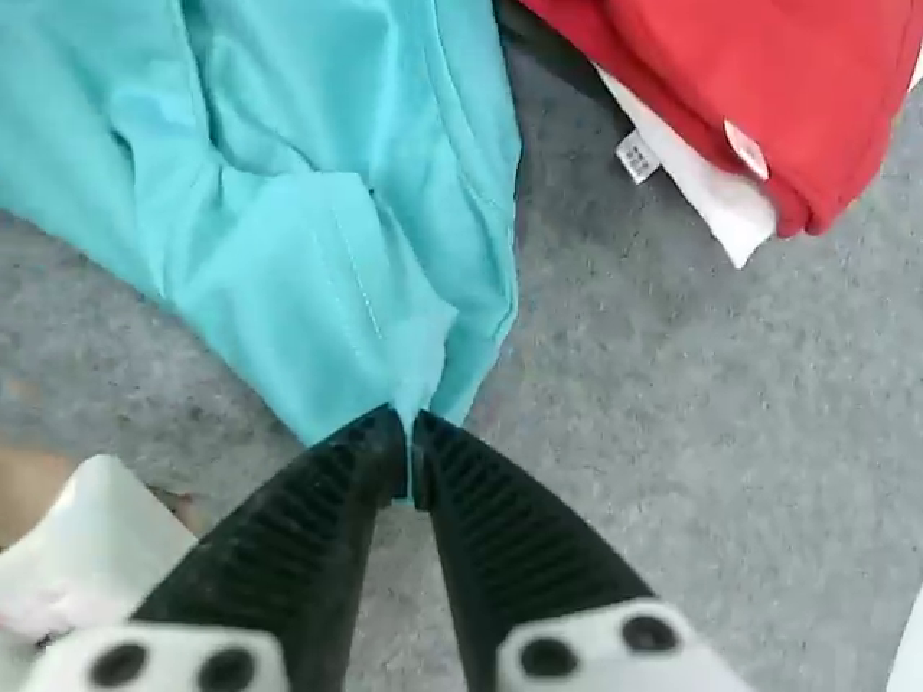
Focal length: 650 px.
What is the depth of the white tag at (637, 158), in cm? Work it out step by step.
Real size ~ 1.4 cm
Edge pixels: (623, 140), (649, 174)
Apparent size = sqrt((649 - 623)**2 + (174 - 140)**2) = 43 px
Distance from the camera = focal length * real size / apparent size = 650 * 1.4 / 43 = 21.2 cm
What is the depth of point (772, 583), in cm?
33.9
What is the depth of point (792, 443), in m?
0.331
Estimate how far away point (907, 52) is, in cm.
21.5
